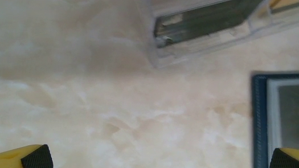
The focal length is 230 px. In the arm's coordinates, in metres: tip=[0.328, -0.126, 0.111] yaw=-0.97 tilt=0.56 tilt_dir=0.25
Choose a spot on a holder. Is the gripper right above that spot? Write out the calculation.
Holder: at (259, 131)
Where the gripper would land: (136, 123)
Error right in the picture: about 0.110 m
Error up in the picture: about -0.009 m
Picture right, in the arm's axes = (cos(yaw), sin(yaw)) = (cos(-0.97), sin(-0.97)) = (0.565, -0.825)
Picture up, in the arm's axes = (-sin(yaw), cos(yaw)) = (0.825, 0.565)
Move = error right * picture right + error up * picture up = 0.110 * (0.565, -0.825) + (-0.009) * (0.825, 0.565) = (0.055, -0.096) m
New position = tip + move = (0.328, -0.126) + (0.055, -0.096) = (0.383, -0.222) m
Length of the move = sqrt(0.055^2 + (-0.096)^2) = 0.111 m
Lined up (within 0.02 m)? 0.111 >= 0.02, so no
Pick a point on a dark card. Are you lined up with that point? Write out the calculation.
Dark card: at (208, 22)
Where the gripper would land: (136, 123)
Error right in the picture: about 0.049 m
Error up in the picture: about 0.078 m
Picture right, in the arm's axes = (cos(yaw), sin(yaw)) = (cos(-0.97), sin(-0.97)) = (0.565, -0.825)
Picture up, in the arm's axes = (-sin(yaw), cos(yaw)) = (0.825, 0.565)
Move = error right * picture right + error up * picture up = 0.049 * (0.565, -0.825) + 0.078 * (0.825, 0.565) = (0.092, 0.004) m
New position = tip + move = (0.328, -0.126) + (0.092, 0.004) = (0.420, -0.122) m
Length of the move = sqrt(0.092^2 + 0.004^2) = 0.092 m
Lined up (within 0.02 m)? 0.092 >= 0.02, so no
